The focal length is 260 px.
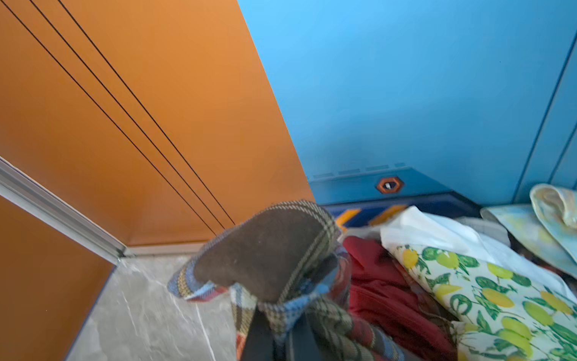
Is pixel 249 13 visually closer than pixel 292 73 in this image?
Yes

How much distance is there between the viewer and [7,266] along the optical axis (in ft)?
1.76

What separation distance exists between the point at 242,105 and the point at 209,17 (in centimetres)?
11.3

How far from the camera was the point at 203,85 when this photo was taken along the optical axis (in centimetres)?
34.1

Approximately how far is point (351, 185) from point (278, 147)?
147 millimetres

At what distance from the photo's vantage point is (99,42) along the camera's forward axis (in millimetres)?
311

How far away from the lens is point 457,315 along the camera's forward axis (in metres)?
0.28

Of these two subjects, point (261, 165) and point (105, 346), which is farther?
point (105, 346)

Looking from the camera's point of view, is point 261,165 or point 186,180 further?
point 186,180

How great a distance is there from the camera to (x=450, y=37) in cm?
27.1

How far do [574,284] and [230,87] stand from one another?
0.49 metres

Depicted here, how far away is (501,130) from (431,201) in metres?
0.15

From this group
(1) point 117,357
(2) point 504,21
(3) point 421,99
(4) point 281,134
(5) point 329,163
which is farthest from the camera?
(1) point 117,357

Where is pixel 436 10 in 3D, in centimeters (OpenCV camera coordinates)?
(15.1, -16.2, 25.4)

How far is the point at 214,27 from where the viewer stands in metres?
0.28

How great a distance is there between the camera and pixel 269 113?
36.6 centimetres

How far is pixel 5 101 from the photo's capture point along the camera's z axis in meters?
0.40

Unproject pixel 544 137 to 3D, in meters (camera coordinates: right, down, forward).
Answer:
(0.342, -0.055, 0.351)

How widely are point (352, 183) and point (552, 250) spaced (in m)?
0.26

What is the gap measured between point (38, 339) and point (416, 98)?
87.8 centimetres

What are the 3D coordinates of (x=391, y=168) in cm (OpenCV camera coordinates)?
(16.6, -2.0, 42.0)

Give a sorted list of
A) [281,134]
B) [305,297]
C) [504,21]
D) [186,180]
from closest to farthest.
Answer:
1. [305,297]
2. [504,21]
3. [281,134]
4. [186,180]

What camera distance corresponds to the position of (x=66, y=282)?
640 mm
